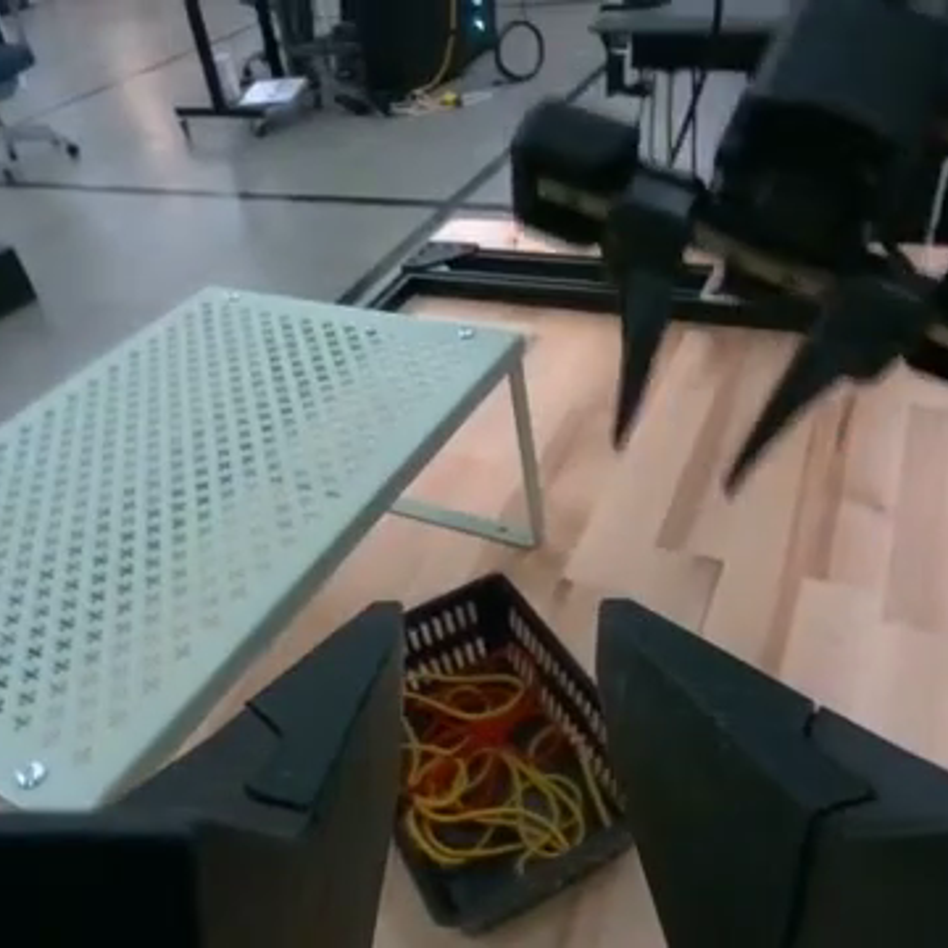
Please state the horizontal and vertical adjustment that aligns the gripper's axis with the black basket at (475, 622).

right 1 in, down 7 in

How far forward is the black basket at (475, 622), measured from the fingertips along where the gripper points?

13 in

